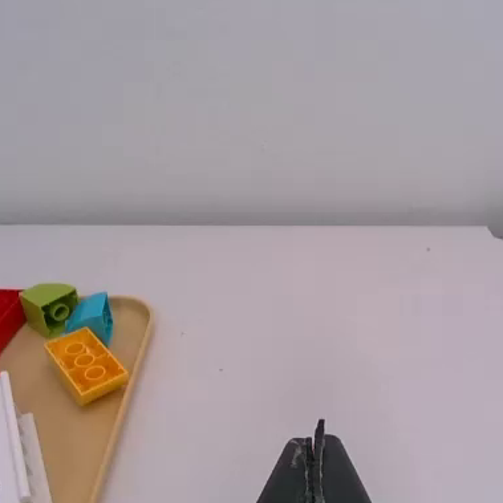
Would moving the gripper 9.6 centimetres in its pointing direction leave it still before the smaller yellow-orange studded block at (x=88, y=362)? (Y/N) Y
My fingers vs the smaller yellow-orange studded block at (x=88, y=362): how far apart, left to right? 14.7 centimetres left or so.
